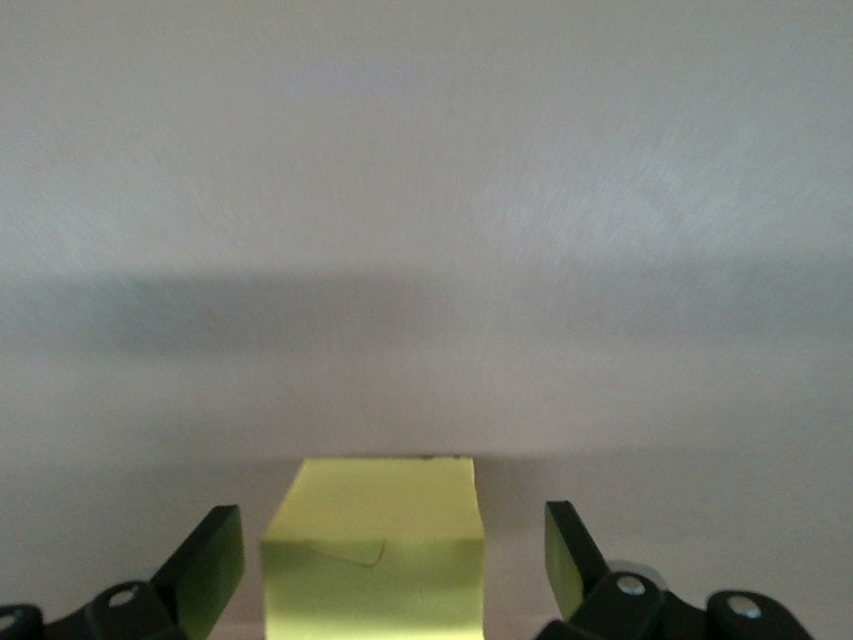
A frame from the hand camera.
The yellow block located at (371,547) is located 3 cm from the end effector's fingertips.
